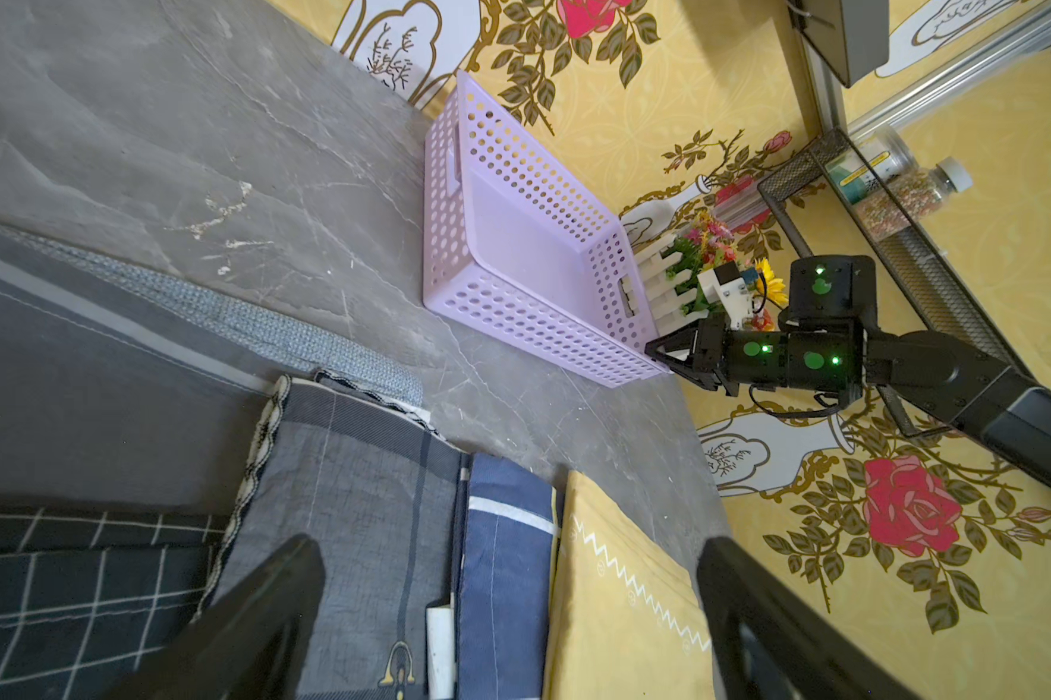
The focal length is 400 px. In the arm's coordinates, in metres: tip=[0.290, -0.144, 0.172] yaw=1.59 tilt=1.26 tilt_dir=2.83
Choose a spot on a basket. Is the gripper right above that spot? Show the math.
Basket: pixel (536, 323)
Where the gripper would land: (255, 608)
Gap right in the picture ≈ 0.160 m
Gap up in the picture ≈ 0.223 m
Picture right, in the arm's axes = (cos(yaw), sin(yaw)) = (cos(1.59), sin(1.59)) = (-0.019, 1.000)
Picture up, in the arm's axes = (-sin(yaw), cos(yaw)) = (-1.000, -0.019)
Move = gap right × picture right + gap up × picture up = 0.160 × (-0.019, 1.000) + 0.223 × (-1.000, -0.019) = (-0.226, 0.156) m
Goal = tip + move = (0.290, -0.144) + (-0.226, 0.156) = (0.064, 0.012) m
Distance to move = √((-0.226)² + 0.156²) = 0.275 m
Lined up (within 0.02 m)? 0.275 ≥ 0.02, so no
